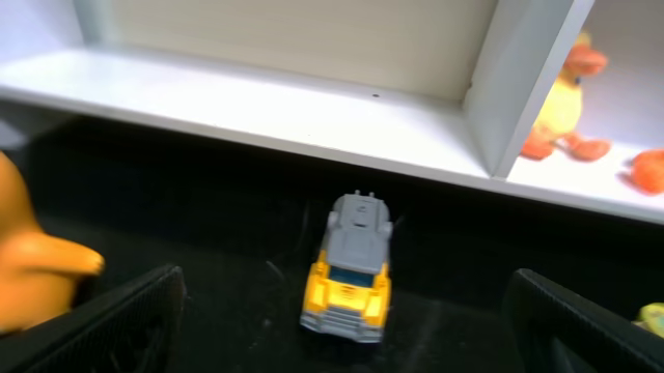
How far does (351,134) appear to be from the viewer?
1.072 feet

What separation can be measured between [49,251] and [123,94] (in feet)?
0.68

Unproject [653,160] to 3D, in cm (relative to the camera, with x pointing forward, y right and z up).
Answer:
(30.1, 29.6, 2.4)

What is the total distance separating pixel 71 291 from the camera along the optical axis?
21.8 centimetres

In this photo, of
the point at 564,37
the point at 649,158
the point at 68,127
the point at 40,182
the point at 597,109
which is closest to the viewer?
the point at 564,37

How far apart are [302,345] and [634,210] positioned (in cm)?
29.3

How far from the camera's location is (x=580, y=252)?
0.36m

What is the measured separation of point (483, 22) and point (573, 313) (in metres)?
0.40

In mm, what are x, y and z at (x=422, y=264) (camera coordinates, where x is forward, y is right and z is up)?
(321, 94, -74)

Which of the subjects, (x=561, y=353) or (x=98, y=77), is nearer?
(x=561, y=353)

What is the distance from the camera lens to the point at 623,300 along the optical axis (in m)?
0.31

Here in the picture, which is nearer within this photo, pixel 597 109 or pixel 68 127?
pixel 597 109

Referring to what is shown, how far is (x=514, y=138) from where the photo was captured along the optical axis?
0.880ft

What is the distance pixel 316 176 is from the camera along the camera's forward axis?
1.390 feet

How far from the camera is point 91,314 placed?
0.229 ft

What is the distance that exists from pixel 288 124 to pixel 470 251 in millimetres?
224

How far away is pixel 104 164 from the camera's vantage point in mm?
398

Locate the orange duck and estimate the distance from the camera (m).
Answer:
[30, 263], 0.188 m

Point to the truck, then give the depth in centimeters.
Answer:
(351, 271), 22.8 centimeters
